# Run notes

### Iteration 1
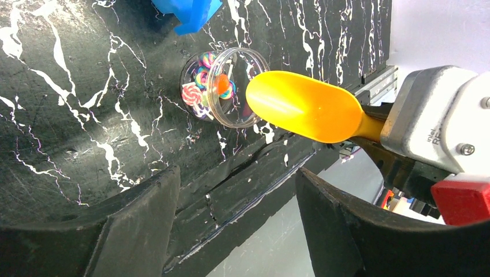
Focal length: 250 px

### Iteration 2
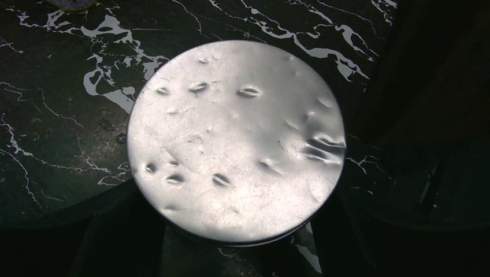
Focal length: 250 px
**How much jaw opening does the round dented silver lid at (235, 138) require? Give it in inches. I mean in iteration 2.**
3.1

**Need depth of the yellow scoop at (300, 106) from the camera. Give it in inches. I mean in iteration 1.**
10.7

